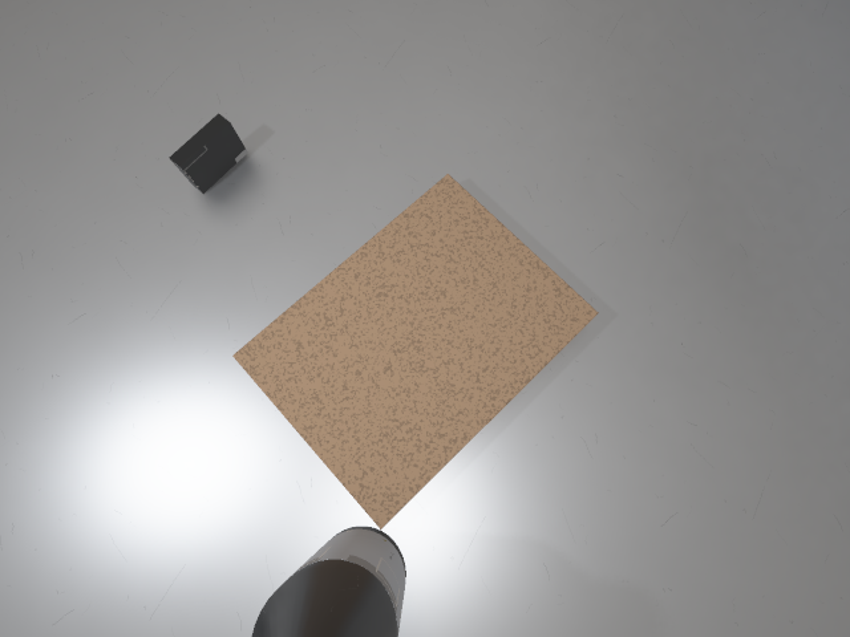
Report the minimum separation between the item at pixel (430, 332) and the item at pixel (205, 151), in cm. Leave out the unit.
14.0

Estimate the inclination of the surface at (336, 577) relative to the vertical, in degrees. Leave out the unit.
27

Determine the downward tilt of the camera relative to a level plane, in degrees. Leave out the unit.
75

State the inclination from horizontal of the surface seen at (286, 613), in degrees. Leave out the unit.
63

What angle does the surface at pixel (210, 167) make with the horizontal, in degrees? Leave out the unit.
90

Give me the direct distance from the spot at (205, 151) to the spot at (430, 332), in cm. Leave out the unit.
23.3

